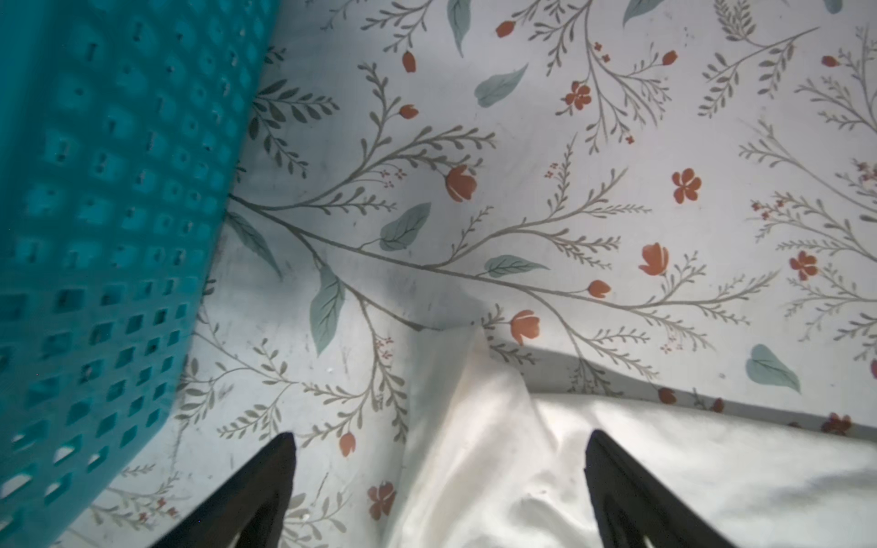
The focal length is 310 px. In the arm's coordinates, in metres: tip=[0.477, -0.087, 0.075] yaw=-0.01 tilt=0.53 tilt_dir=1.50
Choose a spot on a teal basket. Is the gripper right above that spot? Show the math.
Teal basket: at (129, 81)
Going straight down, the gripper lands at: (431, 394)
Gap right in the picture ≈ -0.079 m
Gap up in the picture ≈ 0.096 m
Picture right, in the arm's axes = (cos(yaw), sin(yaw)) = (cos(-0.01), sin(-0.01)) = (1.000, -0.010)
Picture up, in the arm's axes = (-sin(yaw), cos(yaw)) = (0.010, 1.000)
Move = gap right × picture right + gap up × picture up = -0.079 × (1.000, -0.010) + 0.096 × (0.010, 1.000) = (-0.078, 0.097) m
Target = tip + move = (0.477, -0.087) + (-0.078, 0.097) = (0.399, 0.010) m
Distance to move = √((-0.078)² + 0.097²) = 0.124 m
Lined up (within 0.02 m)? 0.124 ≥ 0.02, so no
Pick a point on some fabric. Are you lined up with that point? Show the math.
Fabric: at (558, 202)
Going straight down, the gripper lands at: (431, 394)
Gap right in the picture ≈ 0.064 m
Gap up in the picture ≈ 0.089 m
Picture right, in the arm's axes = (cos(yaw), sin(yaw)) = (cos(-0.01), sin(-0.01)) = (1.000, -0.010)
Picture up, in the arm's axes = (-sin(yaw), cos(yaw)) = (0.010, 1.000)
Move = gap right × picture right + gap up × picture up = 0.064 × (1.000, -0.010) + 0.089 × (0.010, 1.000) = (0.065, 0.088) m
Target = tip + move = (0.477, -0.087) + (0.065, 0.088) = (0.542, 0.001) m
Distance to move = √(0.065² + 0.088²) = 0.109 m
Lined up (within 0.02 m)? 0.109 ≥ 0.02, so no
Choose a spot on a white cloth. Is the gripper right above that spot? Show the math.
White cloth: at (781, 486)
Going straight down, the gripper lands at: (431, 394)
Gap right in the picture ≈ 0.179 m
Gap up in the picture ≈ -0.046 m
Picture right, in the arm's axes = (cos(yaw), sin(yaw)) = (cos(-0.01), sin(-0.01)) = (1.000, -0.010)
Picture up, in the arm's axes = (-sin(yaw), cos(yaw)) = (0.010, 1.000)
Move = gap right × picture right + gap up × picture up = 0.179 × (1.000, -0.010) + (-0.046) × (0.010, 1.000) = (0.179, -0.048) m
Target = tip + move = (0.477, -0.087) + (0.179, -0.048) = (0.656, -0.135) m
Distance to move = √(0.179² + (-0.048)²) = 0.185 m
Lined up (within 0.02 m)? 0.185 ≥ 0.02, so no
